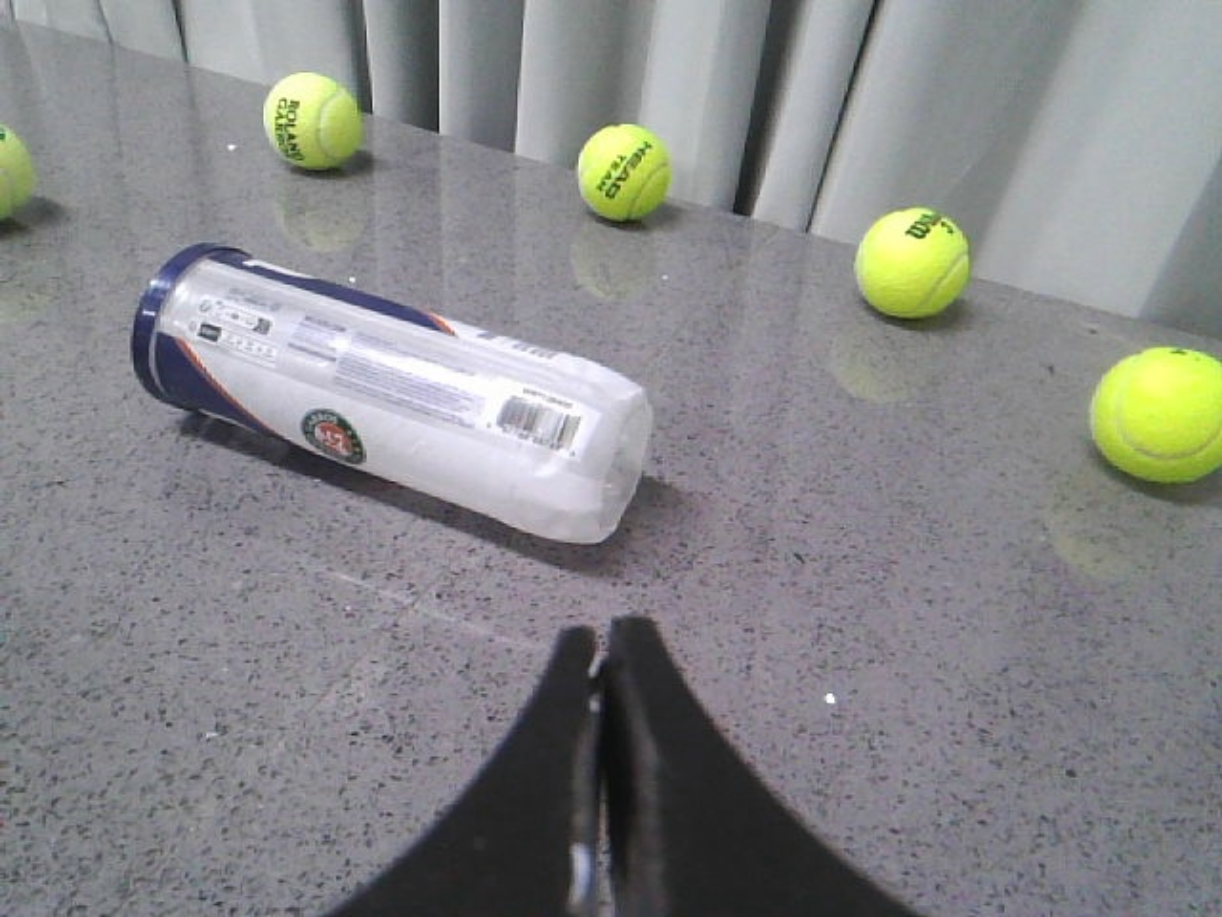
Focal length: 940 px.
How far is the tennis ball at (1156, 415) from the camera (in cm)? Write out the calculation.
Real size: about 6.5 cm
Edge pixels: (1156, 348), (1156, 482)
Size in the image = 482 - 348 = 134 px
Depth = focal length * real size / size in the image = 940 * 6.5 / 134 = 45.6 cm
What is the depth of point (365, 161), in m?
0.724
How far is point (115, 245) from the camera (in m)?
0.564
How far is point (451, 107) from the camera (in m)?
0.798
